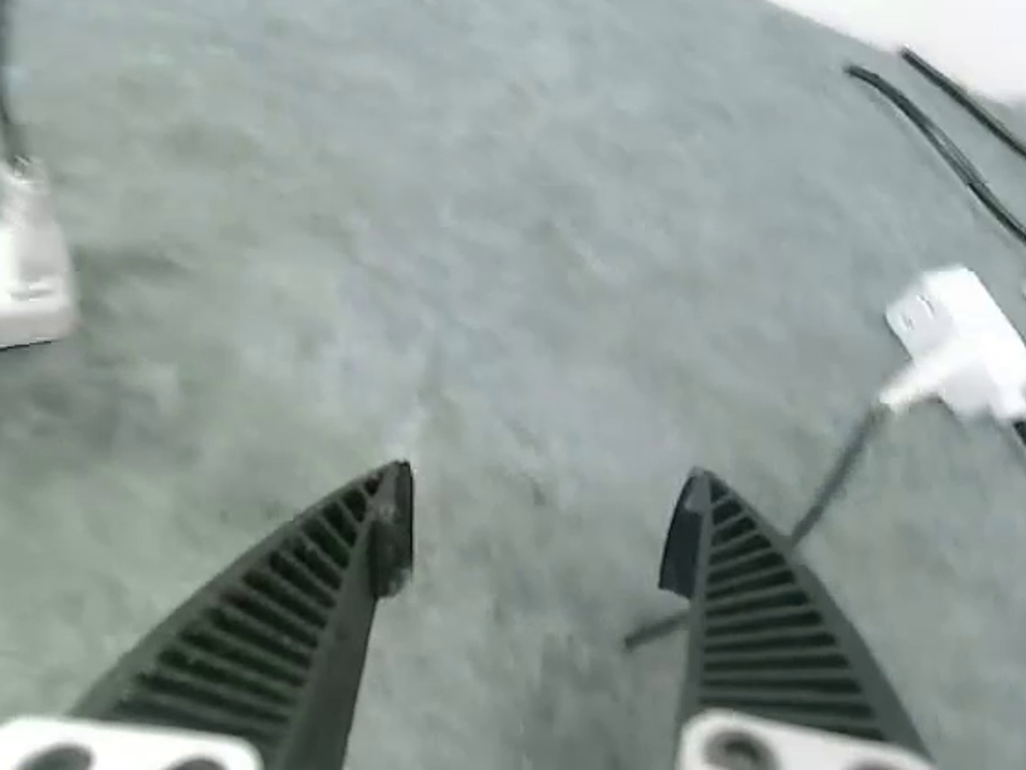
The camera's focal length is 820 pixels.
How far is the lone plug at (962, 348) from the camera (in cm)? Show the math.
Physical size ≈ 5.3 cm
Edge pixels: (956, 415), (970, 269)
Size in the image = √((970 − 956)² + (415 − 269)²) = 147 px
Depth = focal length × physical size ÷ size in the image = 820 × 5.3 ÷ 147 = 29.6 cm
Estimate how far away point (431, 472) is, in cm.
24.4
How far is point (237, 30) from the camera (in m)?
0.302
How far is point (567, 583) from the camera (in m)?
0.239
